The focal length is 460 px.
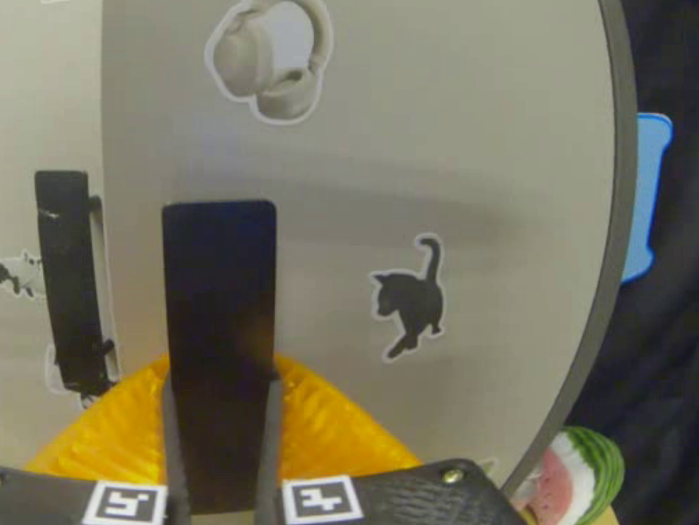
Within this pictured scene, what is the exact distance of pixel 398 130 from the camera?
0.158 m

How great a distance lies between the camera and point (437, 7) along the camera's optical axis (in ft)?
0.472

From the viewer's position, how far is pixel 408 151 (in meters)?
0.162

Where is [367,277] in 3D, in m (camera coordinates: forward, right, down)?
(0.178, 0.007, 0.007)

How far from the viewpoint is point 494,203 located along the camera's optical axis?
0.593 ft

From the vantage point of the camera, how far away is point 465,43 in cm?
15.2

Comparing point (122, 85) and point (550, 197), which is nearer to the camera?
point (122, 85)

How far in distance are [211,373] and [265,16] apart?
0.458ft

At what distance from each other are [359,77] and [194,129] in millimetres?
64

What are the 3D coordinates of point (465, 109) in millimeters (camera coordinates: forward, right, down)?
(162, 49, -64)

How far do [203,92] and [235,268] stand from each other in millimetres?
70

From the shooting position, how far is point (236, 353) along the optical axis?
0.135 meters

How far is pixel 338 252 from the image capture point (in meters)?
0.170

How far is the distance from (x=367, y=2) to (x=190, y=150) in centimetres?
9.1

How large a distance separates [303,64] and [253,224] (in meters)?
0.069

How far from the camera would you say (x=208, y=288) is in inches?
4.93

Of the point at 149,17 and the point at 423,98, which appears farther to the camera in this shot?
the point at 423,98

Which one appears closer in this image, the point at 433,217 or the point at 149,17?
the point at 149,17

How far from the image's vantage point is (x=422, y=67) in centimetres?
15.1

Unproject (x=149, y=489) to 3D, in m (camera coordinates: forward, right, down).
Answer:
(0.072, -0.034, 0.054)

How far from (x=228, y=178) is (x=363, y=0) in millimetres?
91
